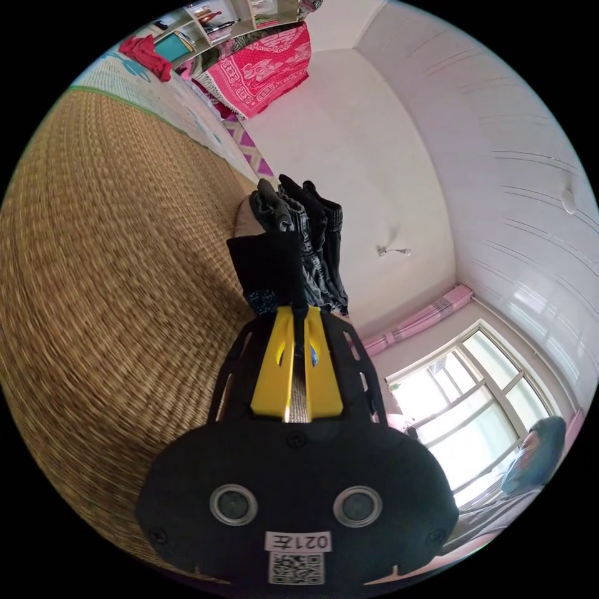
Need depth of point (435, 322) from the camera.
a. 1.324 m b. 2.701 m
b
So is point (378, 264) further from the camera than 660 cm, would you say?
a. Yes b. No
b
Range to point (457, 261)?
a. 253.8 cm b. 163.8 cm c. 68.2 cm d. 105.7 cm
a
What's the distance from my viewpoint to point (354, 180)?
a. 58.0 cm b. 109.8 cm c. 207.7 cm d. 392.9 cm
c
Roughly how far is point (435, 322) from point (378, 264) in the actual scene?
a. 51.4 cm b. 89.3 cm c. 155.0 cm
c
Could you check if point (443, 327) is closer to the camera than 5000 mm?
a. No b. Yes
b
